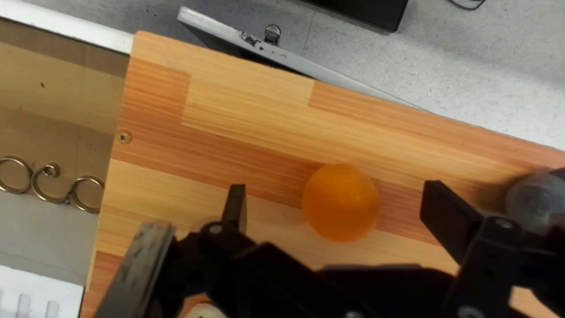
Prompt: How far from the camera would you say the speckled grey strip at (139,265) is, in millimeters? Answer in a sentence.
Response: From the viewpoint of this photo, the speckled grey strip at (139,265) is 94 mm away.

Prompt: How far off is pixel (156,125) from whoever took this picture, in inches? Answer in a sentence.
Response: The estimated depth of pixel (156,125) from the camera is 7.7 in.

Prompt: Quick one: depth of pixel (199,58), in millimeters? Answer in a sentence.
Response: Looking through the camera, pixel (199,58) is about 189 mm away.

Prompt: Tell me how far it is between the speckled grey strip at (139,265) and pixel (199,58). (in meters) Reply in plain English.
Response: Straight-line distance, the speckled grey strip at (139,265) to pixel (199,58): 0.131 m.

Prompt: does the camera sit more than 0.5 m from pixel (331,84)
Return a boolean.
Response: false

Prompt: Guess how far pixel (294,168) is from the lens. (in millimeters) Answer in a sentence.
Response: Along the camera's viewing axis, pixel (294,168) is 201 mm out.

